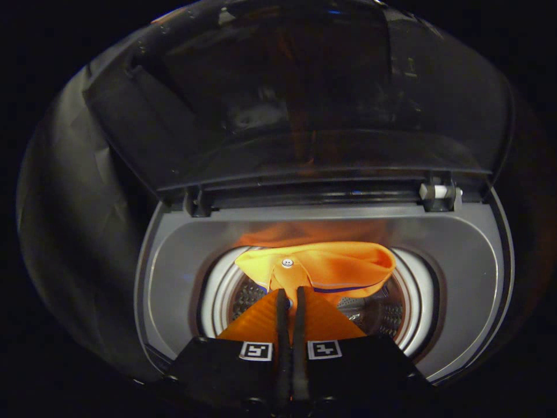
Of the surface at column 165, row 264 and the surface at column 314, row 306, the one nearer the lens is the surface at column 314, row 306.
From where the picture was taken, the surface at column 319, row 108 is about 10.0 cm away.
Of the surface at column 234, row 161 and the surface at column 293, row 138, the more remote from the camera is the surface at column 234, row 161.
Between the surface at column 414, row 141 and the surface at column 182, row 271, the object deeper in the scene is the surface at column 182, row 271.
